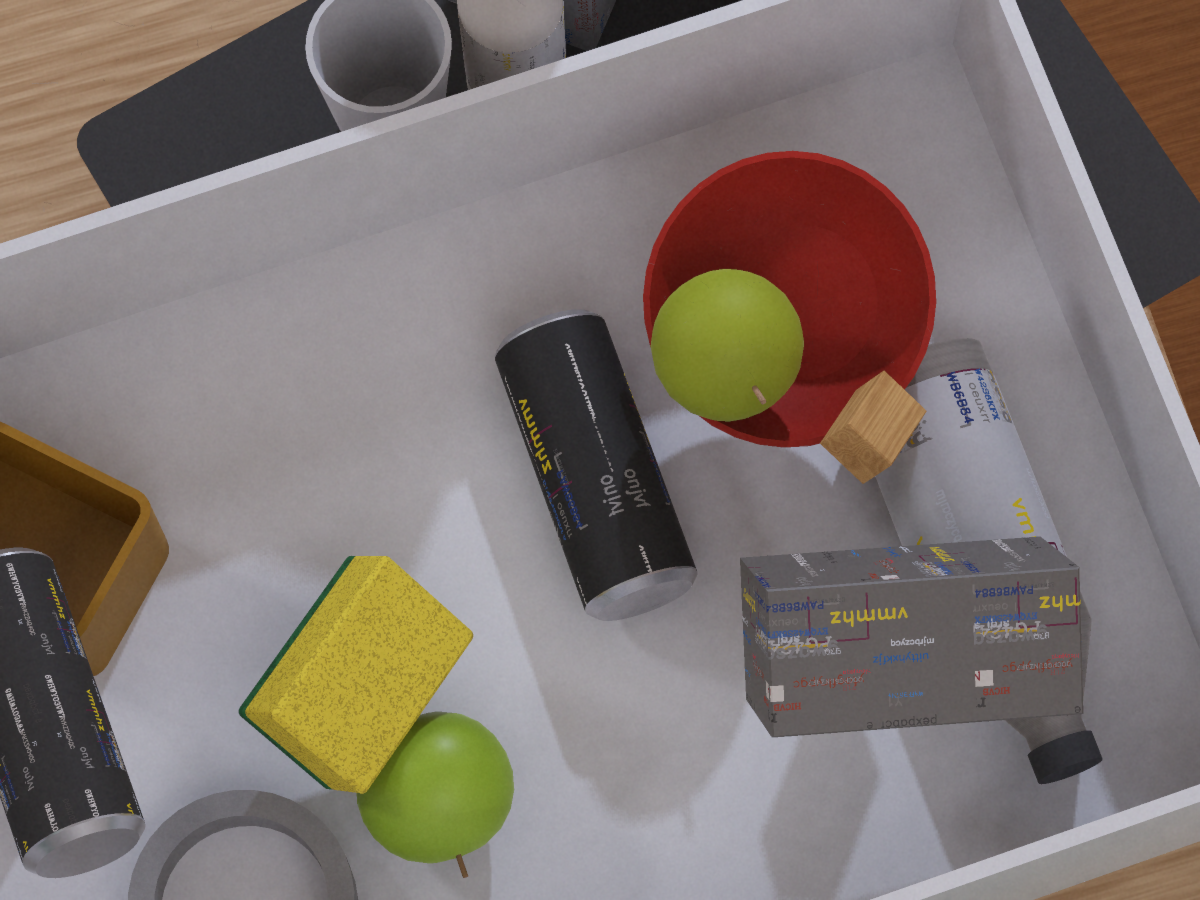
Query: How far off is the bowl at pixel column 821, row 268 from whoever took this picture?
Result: 5.4 feet
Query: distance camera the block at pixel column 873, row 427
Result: 5.2 feet
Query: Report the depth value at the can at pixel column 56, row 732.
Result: 5.0 feet
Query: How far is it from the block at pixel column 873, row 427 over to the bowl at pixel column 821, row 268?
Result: 0.3 feet
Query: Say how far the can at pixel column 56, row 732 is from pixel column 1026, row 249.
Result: 1.7 feet
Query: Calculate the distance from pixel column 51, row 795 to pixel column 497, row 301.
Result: 1.1 feet
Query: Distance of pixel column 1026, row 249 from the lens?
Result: 5.6 feet
